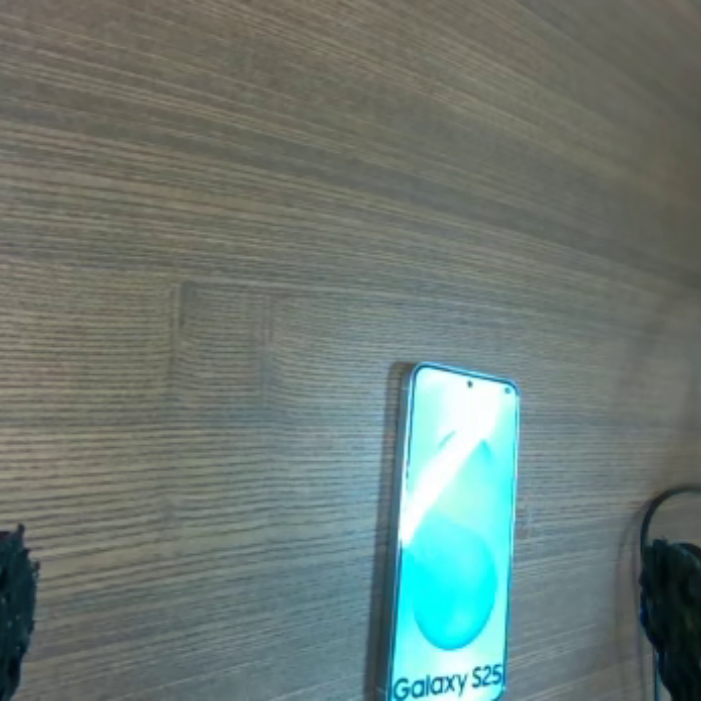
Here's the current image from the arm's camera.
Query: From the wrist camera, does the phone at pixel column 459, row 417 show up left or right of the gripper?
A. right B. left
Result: A
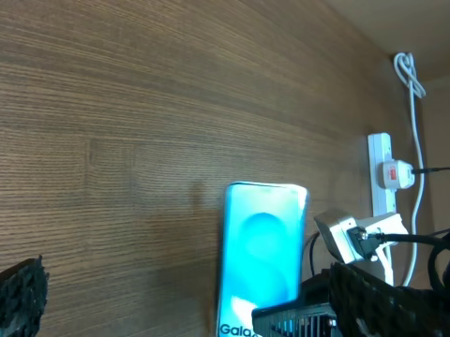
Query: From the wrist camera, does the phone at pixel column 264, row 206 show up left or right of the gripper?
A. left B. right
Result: B
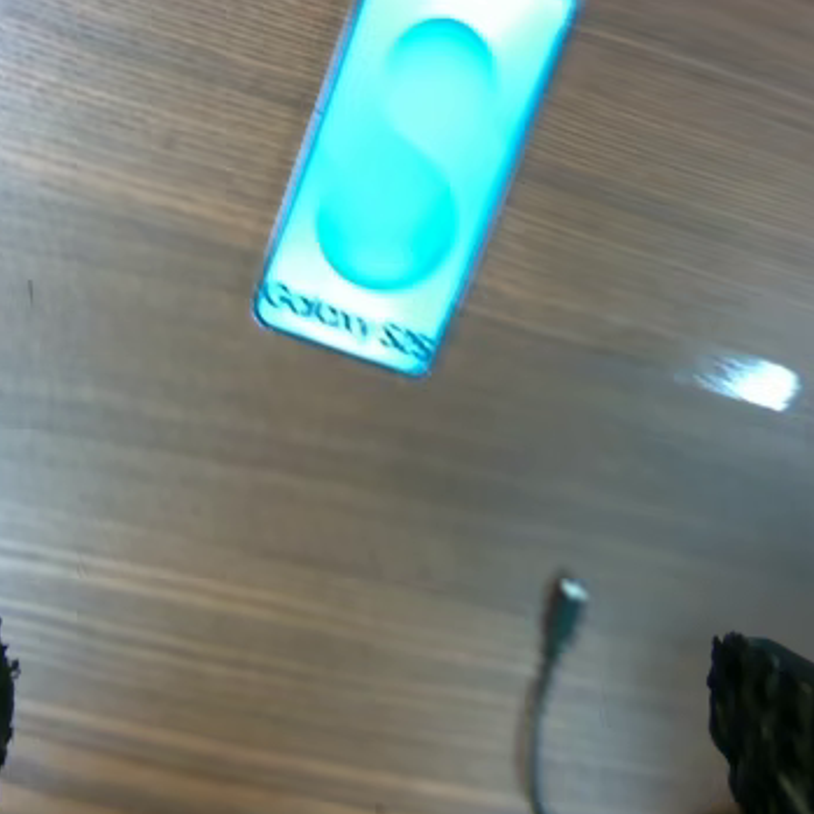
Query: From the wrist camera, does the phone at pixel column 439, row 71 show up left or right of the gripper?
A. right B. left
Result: A
